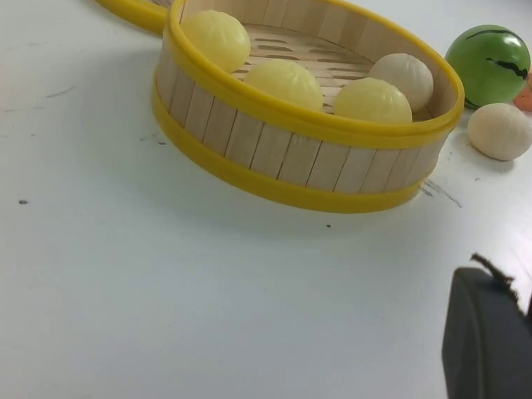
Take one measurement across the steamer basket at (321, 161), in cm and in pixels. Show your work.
True size ≈ 19.9 cm
Edges: (161, 51), (442, 145)
Size in pixels = sqrt((442 - 161)^2 + (145 - 51)^2) = 296 px
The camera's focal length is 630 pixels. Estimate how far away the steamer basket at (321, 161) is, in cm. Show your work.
Distance from the camera = focal length * true size / size in pixels = 630 * 19.9 / 296 = 42.4 cm
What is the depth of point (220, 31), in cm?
44.6
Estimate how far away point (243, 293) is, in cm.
33.0
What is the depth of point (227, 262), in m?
0.346
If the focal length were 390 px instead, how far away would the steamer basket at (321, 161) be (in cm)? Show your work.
Distance from the camera = focal length * true size / size in pixels = 390 * 19.9 / 296 = 26.2 cm
